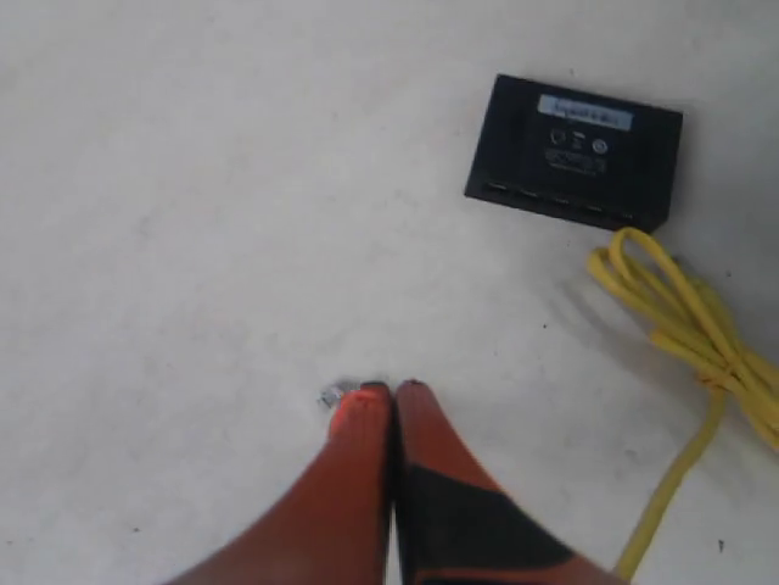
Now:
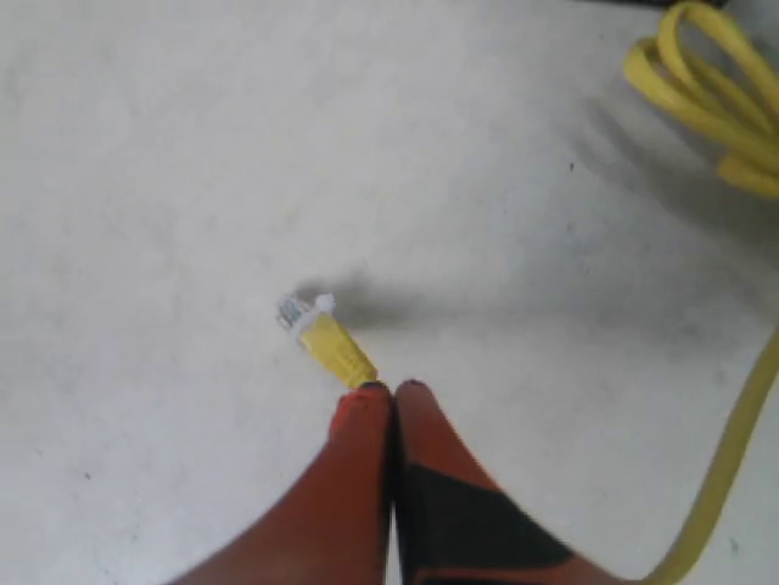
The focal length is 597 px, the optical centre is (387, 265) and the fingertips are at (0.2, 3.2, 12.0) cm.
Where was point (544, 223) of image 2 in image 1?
[523, 364]
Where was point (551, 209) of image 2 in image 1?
[529, 354]
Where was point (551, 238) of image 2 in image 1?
[528, 375]
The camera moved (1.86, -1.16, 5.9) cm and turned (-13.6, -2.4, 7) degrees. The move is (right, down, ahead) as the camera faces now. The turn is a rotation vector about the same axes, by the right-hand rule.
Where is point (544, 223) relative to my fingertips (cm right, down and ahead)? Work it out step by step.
Match in image 1: (523, 364)
Lens distortion: small, but the point shifts too little to triangulate reliably
Depth ≈ 18.1 cm
Right of the camera = (x − centre x) × depth ÷ focal length = (544 − 387) × 18.1 ÷ 597 = 4.8 cm
Down from the camera = (y − centre y) × depth ÷ focal length = (223 − 265) × 18.1 ÷ 597 = -1.3 cm
Offset = (right, down, depth) − fingertips = (4.8, -1.3, 18.1) − (0.2, 3.2, 12.0) = (4.6, -4.5, 6.1) cm
Between the fingers? no
